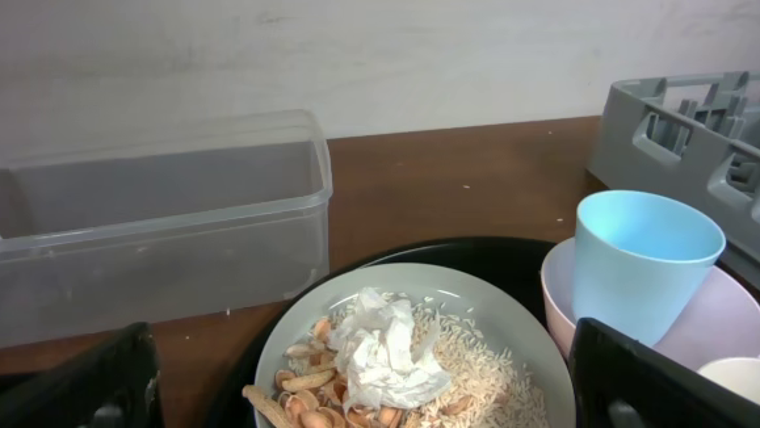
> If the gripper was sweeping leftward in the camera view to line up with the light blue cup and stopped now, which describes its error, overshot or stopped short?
overshot
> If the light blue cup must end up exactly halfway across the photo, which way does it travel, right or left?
left
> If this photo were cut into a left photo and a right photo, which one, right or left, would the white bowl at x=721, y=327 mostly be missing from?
left
